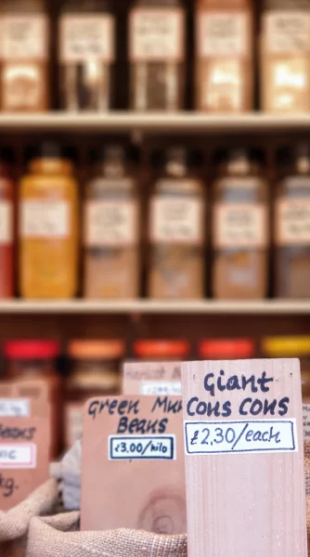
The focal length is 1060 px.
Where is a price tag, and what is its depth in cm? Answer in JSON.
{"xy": [243, 458], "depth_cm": 97.1}
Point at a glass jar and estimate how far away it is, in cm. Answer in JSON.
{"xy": [48, 226], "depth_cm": 160.3}
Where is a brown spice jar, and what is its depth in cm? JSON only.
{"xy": [240, 227], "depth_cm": 159.2}
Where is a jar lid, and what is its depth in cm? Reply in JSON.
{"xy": [96, 349], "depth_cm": 163.4}
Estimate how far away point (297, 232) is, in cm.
159.0
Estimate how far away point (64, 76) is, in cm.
162.5
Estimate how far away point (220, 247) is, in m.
1.601
